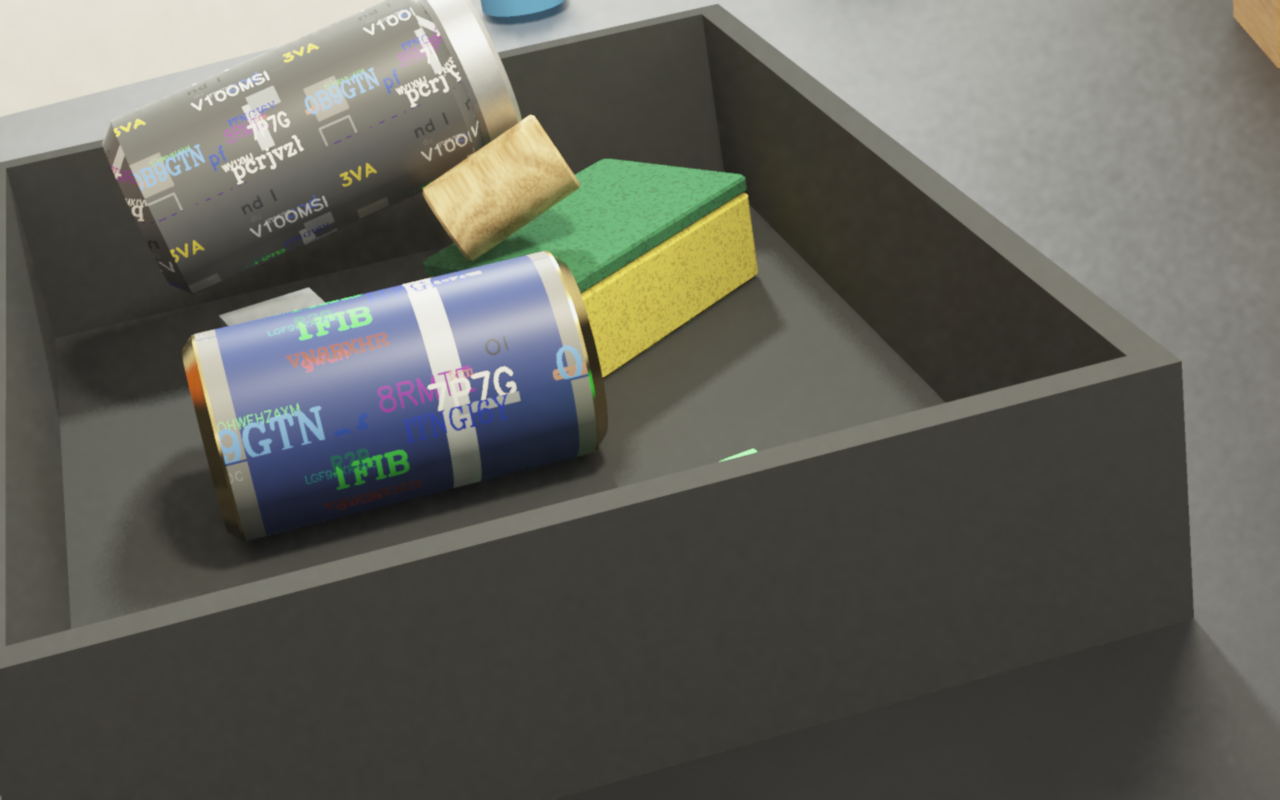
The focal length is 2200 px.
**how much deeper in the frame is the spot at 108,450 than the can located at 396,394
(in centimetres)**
The gap is 10.8cm.

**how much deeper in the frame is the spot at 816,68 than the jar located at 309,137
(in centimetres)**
The gap is 31.1cm.

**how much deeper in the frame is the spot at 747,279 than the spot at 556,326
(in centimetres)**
The gap is 14.5cm.

